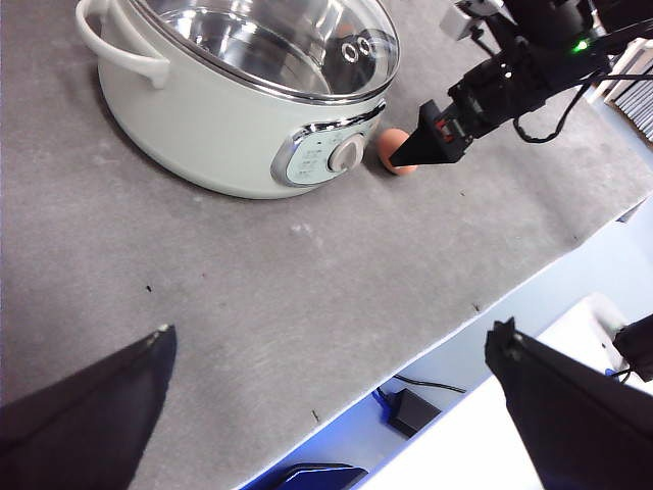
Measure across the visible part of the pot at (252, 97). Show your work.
True span: about 22.9 cm
Edges: (105, 99), (383, 99)
Span in pixels = 383 - 105 = 278 px
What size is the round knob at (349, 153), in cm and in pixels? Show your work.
True span: about 3.8 cm
Edges: (332, 171), (364, 139)
Span in pixels = sqrt((364 - 332)^2 + (171 - 139)^2) = 45 px
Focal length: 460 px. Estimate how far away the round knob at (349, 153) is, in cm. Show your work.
Distance from the camera = focal length * true span / span in pixels = 460 * 3.8 / 45 = 38.8 cm
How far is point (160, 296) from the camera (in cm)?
35.3
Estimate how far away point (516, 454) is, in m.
0.407
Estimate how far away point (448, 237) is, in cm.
52.9
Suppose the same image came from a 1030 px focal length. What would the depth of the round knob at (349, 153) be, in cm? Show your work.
Distance from the camera = focal length * true span / span in pixels = 1030 * 3.8 / 45 = 87.0 cm
